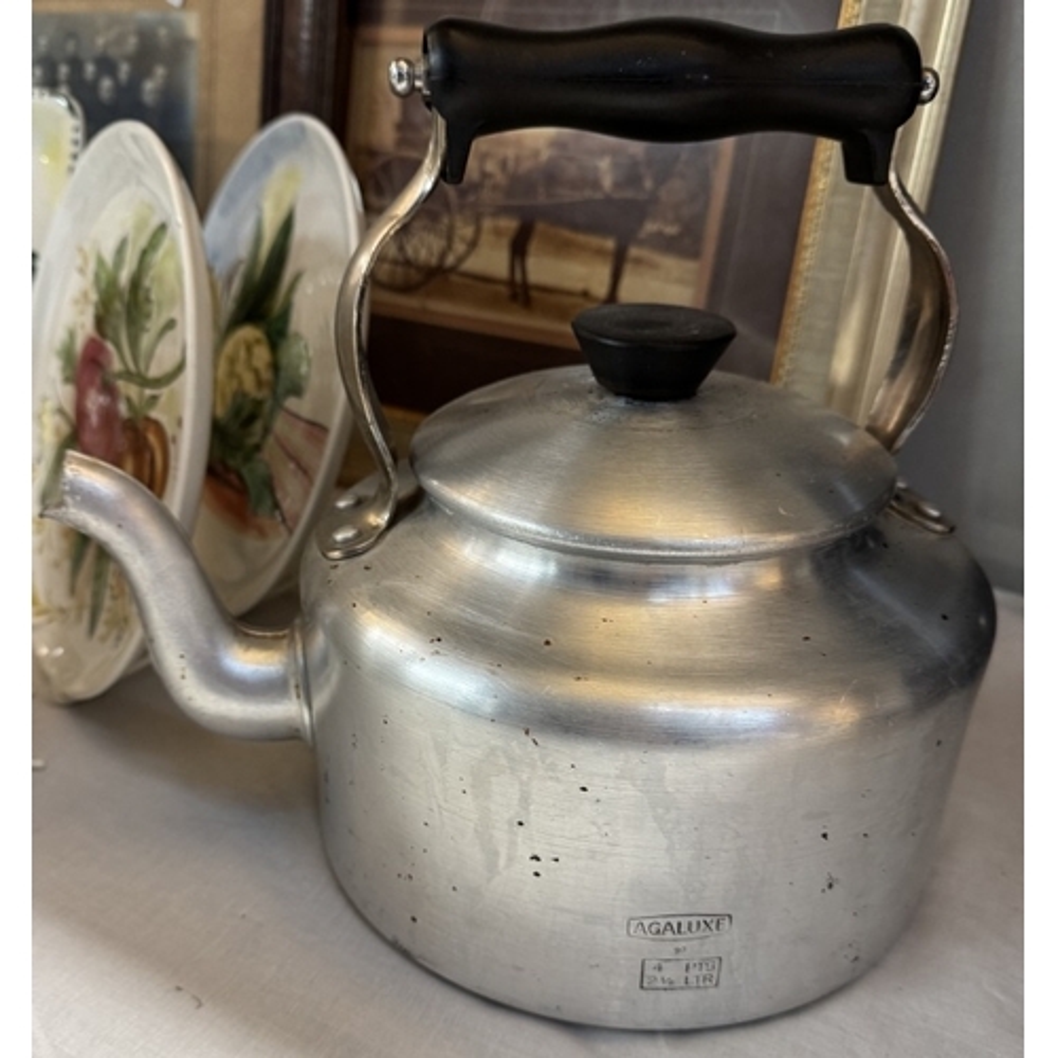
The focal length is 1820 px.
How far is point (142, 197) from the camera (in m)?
0.595
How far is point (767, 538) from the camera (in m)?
0.453
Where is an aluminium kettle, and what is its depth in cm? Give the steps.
Position in the image: (618, 595)
Endpoints: (576, 1018), (669, 20)
Size in the image = √((669 - 576)² + (1018 - 20)²) = 1002 px
Actual size ≈ 25.5 cm
Distance = focal length × actual size / size in the image = 1820 × 25.5 / 1002 = 46.3 cm
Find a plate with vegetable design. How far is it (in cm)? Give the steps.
Position in the image: (117, 388)
Endpoints: (83, 697), (142, 125)
Size in the image = √((142 - 83)² + (697 - 125)²) = 575 px
Actual size ≈ 18.9 cm
Distance = focal length × actual size / size in the image = 1820 × 18.9 / 575 = 59.8 cm
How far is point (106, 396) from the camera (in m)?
0.608
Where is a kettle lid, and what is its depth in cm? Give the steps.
Position in the image: (652, 449)
Endpoints: (415, 436), (894, 466)
Size in the image = √((894 - 415)² + (466 - 436)²) = 480 px
Actual size ≈ 12.5 cm
Distance = focal length × actual size / size in the image = 1820 × 12.5 / 480 = 47.4 cm
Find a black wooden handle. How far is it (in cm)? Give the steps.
Position in the image: (673, 83)
Endpoints: (424, 75), (919, 92)
Size in the image = √((919 - 424)² + (92 - 75)²) = 495 px
Actual size ≈ 12.8 cm
Distance = focal length × actual size / size in the image = 1820 × 12.8 / 495 = 47.1 cm
